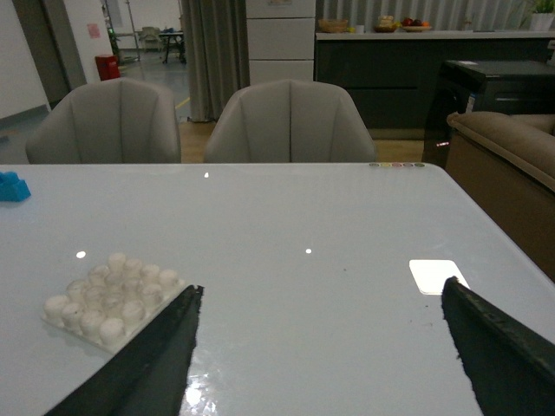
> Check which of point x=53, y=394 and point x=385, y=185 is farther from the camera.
Point x=385, y=185
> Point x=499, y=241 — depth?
23.1 inches
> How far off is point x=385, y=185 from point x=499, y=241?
10.4 inches
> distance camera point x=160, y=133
38.4 inches
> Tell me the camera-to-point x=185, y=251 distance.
22.4 inches
